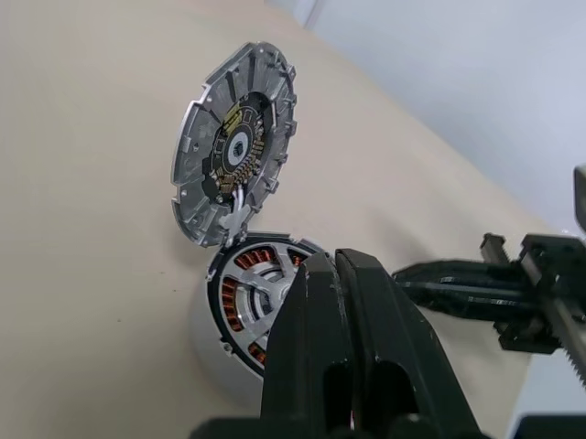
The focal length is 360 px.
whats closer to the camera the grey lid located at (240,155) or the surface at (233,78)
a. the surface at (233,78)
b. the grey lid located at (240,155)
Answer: a
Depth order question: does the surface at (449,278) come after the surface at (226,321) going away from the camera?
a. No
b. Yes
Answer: b
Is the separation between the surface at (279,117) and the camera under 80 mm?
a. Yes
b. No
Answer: b
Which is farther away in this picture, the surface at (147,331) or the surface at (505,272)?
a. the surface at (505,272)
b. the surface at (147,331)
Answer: a
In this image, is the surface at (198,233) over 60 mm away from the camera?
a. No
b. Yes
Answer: b
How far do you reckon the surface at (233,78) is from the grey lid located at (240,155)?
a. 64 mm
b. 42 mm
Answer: b
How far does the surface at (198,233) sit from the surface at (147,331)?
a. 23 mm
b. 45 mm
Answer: b
